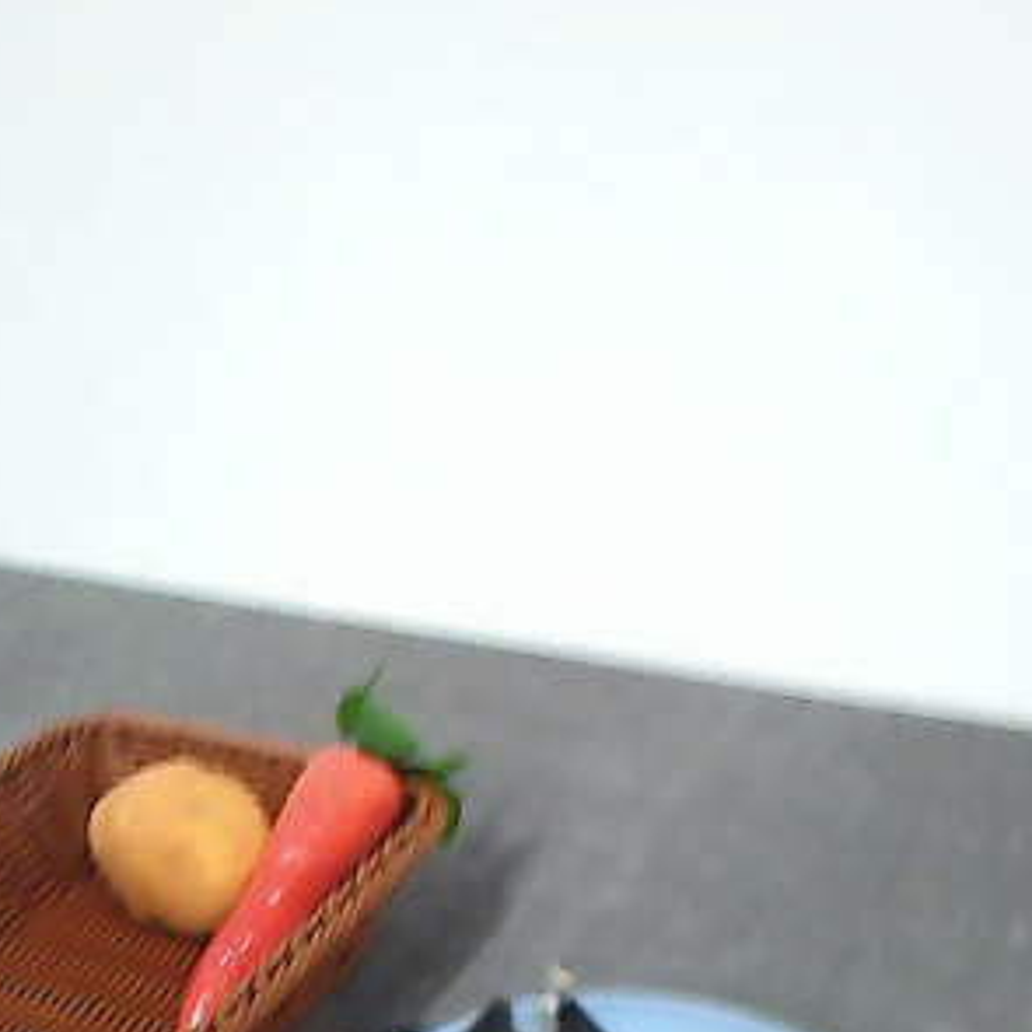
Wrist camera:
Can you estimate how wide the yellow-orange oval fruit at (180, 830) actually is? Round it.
Close to 6 cm.
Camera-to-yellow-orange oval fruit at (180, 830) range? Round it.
It's about 59 cm away.
